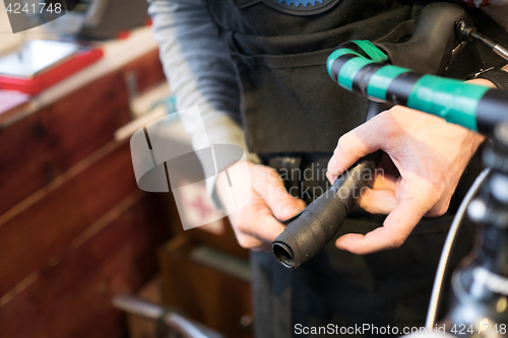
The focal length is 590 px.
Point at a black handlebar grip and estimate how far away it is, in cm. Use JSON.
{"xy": [323, 215], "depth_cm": 52.4}
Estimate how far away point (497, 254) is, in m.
0.392
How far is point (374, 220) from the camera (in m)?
0.662
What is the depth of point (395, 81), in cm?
42.7
